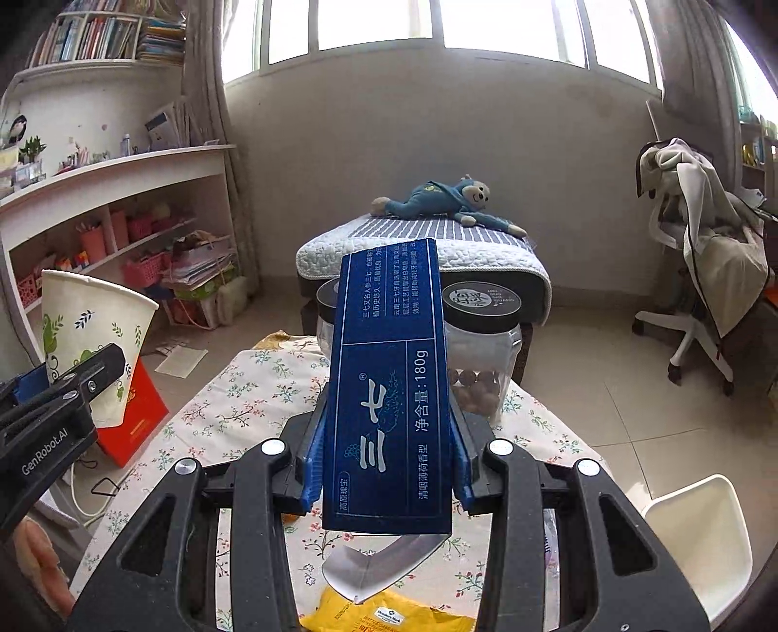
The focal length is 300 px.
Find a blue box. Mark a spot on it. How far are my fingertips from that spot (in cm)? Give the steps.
Where the fingertips would meet: pixel (391, 400), depth ≈ 12.9 cm
Blue box: pixel (387, 446), depth ≈ 8.6 cm
Forward = object depth − fingertip depth = 8.6 − 12.9 = -4.3 cm
Right of the fingertips ≈ -0.2 cm
Down from the fingertips ≈ 0.3 cm
Straight-line distance = √(forward² + right² + down²) = √((-4.3)² + (-0.2)² + 0.3²) = 4.3 cm
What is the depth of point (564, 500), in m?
0.06
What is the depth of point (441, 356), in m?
0.10
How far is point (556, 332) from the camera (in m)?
1.00
